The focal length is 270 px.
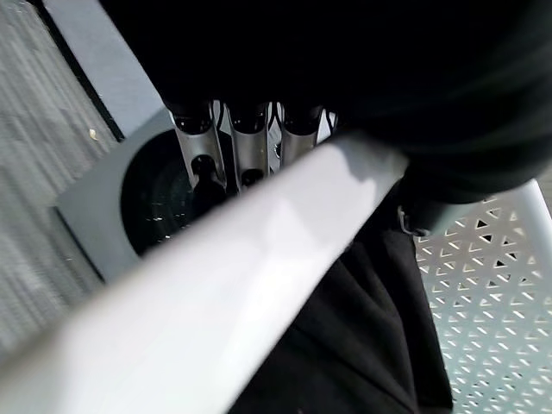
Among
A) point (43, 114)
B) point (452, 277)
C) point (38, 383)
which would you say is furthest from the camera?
point (43, 114)

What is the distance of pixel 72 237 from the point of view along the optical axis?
2.439ft

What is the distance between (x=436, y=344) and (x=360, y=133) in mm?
103

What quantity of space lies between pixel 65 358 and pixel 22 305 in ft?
2.629

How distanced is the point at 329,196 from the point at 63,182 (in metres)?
1.055

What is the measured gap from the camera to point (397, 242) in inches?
4.85

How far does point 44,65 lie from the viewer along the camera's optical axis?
1.018m

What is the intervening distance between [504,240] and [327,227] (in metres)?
0.167

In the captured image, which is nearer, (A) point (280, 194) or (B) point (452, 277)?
(A) point (280, 194)

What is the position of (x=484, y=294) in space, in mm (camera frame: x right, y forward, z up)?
(145, 195, -52)

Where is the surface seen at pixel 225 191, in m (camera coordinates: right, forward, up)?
(-0.024, 0.114, 0.013)

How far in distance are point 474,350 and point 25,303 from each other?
0.844 m

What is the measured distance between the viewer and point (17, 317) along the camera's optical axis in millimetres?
584

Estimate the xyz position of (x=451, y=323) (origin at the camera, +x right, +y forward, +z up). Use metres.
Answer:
(0.136, 0.218, -0.081)

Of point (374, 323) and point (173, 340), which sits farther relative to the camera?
point (374, 323)

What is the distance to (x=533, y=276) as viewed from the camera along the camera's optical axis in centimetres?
17.3

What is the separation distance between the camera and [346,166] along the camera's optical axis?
74 mm

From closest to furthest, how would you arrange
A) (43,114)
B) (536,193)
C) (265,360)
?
(265,360), (536,193), (43,114)

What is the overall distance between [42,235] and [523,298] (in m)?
0.963

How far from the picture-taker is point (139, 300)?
0.165 ft

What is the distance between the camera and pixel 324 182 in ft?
0.229

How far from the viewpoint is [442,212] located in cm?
9.0
